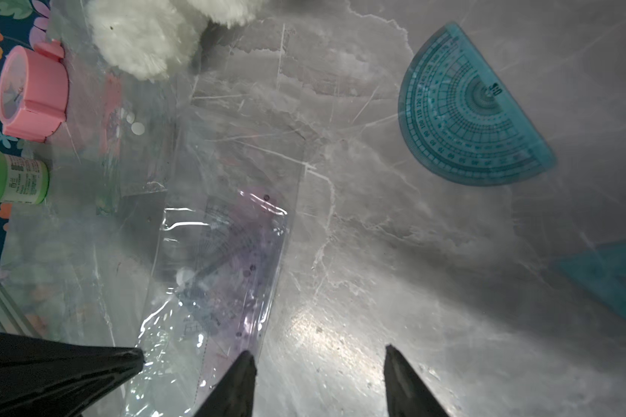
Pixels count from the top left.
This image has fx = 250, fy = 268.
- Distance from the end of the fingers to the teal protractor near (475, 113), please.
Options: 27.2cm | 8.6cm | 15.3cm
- 15.3cm
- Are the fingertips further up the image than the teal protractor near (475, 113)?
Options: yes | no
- no
